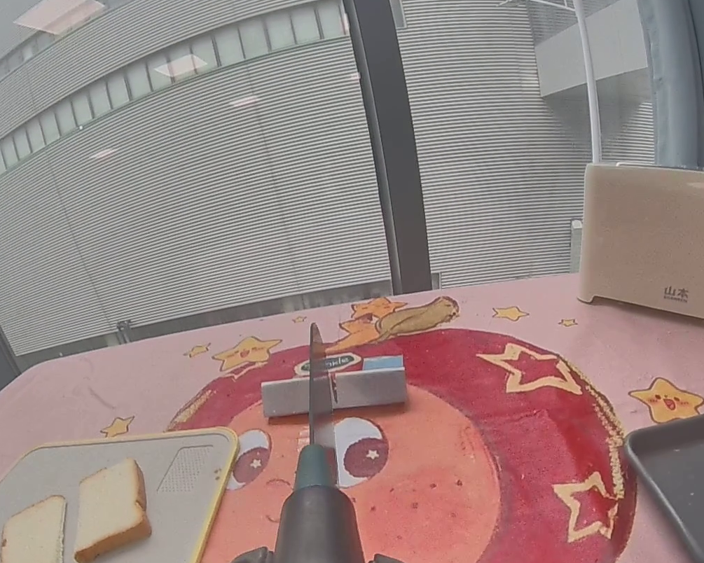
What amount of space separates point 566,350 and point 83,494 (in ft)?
1.369

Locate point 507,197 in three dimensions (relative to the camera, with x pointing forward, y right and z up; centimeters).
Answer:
(87.4, 37.7, 21.4)

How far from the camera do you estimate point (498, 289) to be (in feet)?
1.580

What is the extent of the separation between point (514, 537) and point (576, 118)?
996 millimetres

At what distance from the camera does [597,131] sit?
795 mm

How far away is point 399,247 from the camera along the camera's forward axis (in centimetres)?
78.5

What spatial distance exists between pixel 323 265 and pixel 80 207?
0.712 metres

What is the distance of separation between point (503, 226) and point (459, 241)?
11.7 centimetres

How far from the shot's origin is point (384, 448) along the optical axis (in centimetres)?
22.4

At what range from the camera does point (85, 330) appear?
39.28 inches

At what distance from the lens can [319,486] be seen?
3.17 inches

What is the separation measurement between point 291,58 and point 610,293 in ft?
2.620

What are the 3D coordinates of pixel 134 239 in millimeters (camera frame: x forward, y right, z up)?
(920, -593, 140)

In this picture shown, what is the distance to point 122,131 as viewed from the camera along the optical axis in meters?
0.835

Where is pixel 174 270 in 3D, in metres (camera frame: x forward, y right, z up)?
(0.948, -0.484, 0.045)

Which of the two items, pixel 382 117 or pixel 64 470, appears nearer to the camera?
pixel 64 470

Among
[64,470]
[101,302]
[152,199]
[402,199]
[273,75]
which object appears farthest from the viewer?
[101,302]

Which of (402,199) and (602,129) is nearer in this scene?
(402,199)

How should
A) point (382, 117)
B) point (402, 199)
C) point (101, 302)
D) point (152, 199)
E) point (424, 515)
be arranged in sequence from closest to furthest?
point (424, 515), point (382, 117), point (402, 199), point (152, 199), point (101, 302)

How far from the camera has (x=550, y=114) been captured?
0.820 metres

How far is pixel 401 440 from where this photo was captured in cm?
22.9

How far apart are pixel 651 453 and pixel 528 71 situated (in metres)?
0.894

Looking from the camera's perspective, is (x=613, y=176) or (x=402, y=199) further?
(x=402, y=199)
